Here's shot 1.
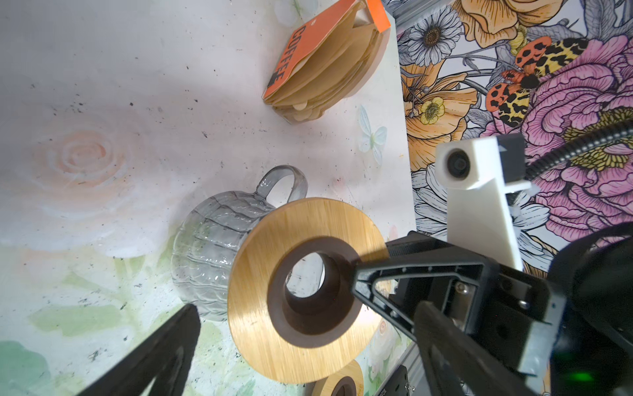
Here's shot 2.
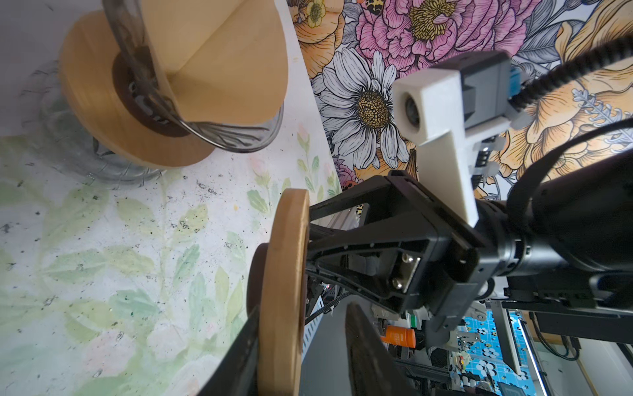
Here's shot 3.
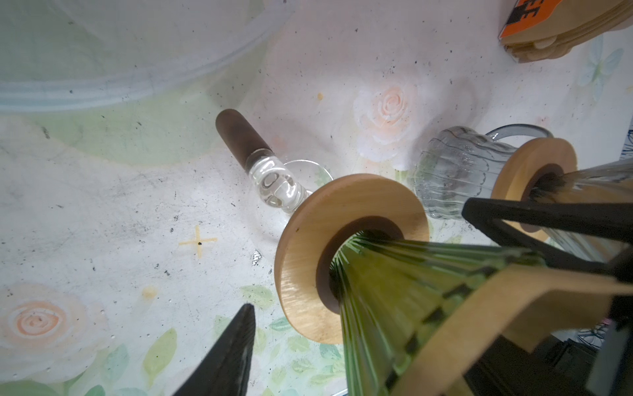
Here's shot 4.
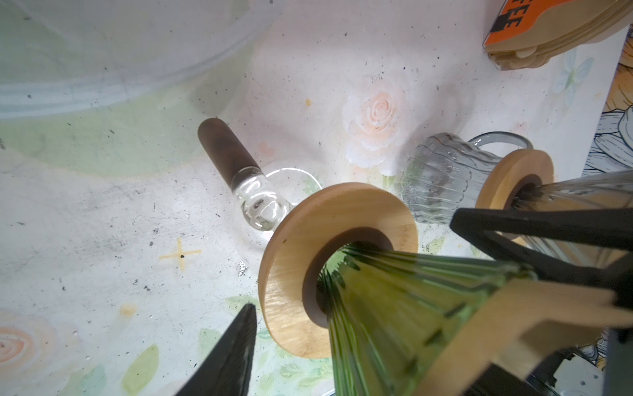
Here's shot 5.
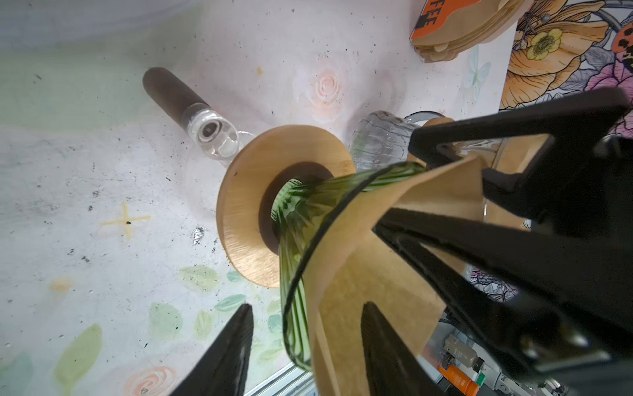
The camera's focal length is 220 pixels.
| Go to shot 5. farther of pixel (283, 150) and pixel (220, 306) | Pixel (220, 306). |
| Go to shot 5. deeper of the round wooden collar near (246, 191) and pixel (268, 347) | Pixel (268, 347). |
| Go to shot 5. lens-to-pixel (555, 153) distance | 105 millimeters. |
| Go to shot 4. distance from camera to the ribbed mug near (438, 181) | 241 millimeters. |
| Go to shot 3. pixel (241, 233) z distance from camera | 229 millimeters. |
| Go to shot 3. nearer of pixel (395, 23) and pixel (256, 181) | Pixel (256, 181). |
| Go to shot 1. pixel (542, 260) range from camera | 452 millimeters. |
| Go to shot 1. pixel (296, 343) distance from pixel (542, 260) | 585 millimeters. |
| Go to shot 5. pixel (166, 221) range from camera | 211 millimeters. |
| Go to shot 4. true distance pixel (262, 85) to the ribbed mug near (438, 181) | 202 millimeters. |
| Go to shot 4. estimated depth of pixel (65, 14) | 141 millimeters. |
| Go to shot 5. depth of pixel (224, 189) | 113 millimeters. |
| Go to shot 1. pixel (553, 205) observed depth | 435 millimeters. |
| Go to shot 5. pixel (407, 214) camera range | 93 millimeters. |
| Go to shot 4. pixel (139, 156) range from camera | 175 millimeters. |
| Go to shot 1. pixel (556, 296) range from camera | 117 millimeters. |
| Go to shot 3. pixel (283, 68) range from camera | 205 millimeters. |
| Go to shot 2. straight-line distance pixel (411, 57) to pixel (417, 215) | 558 millimeters. |
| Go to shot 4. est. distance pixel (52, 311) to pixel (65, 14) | 206 millimeters. |
